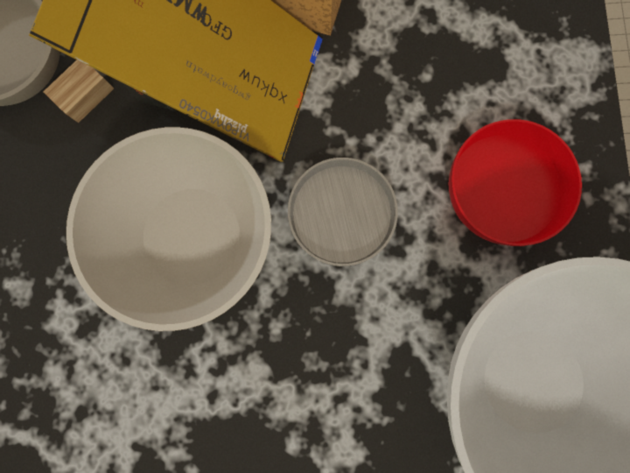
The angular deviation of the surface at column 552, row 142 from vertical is 6°.
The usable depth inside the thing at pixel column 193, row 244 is 1.9 inches.
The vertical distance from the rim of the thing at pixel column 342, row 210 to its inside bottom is 0.4 inches.
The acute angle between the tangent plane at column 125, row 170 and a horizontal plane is 68°.
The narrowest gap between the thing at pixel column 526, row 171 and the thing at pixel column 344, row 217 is 1.4 inches.
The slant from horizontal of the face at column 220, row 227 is 0°.
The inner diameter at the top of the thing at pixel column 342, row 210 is 2.7 inches.
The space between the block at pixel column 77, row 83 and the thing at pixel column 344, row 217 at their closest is 5.9 inches.
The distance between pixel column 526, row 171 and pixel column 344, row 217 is 5.1 inches.
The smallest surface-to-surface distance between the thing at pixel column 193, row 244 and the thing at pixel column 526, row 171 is 4.7 inches.
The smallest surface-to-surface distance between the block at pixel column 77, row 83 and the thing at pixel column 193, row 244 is 2.6 inches.
